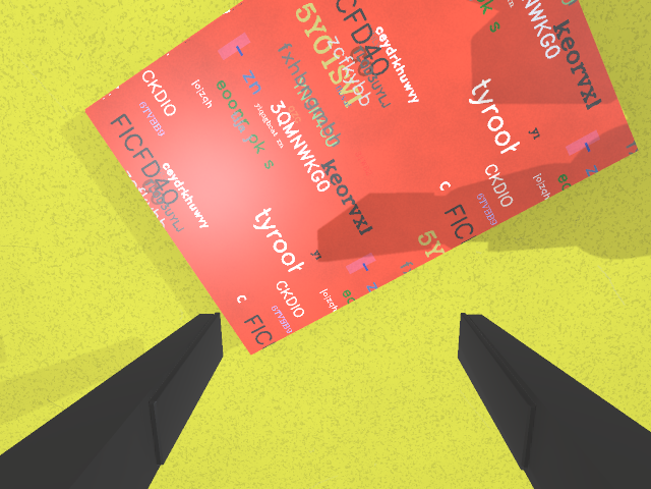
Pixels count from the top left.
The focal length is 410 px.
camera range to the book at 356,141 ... 174mm
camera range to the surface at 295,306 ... 193mm
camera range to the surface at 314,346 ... 213mm
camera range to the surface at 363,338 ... 211mm
